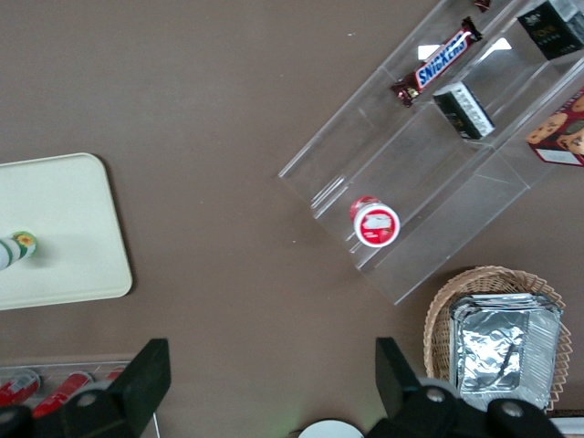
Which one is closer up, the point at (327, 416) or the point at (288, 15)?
the point at (288, 15)

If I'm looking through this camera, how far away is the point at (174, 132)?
about 589 millimeters

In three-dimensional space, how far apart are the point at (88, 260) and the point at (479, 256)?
about 704 millimeters

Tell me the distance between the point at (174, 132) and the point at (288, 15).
about 263 millimeters

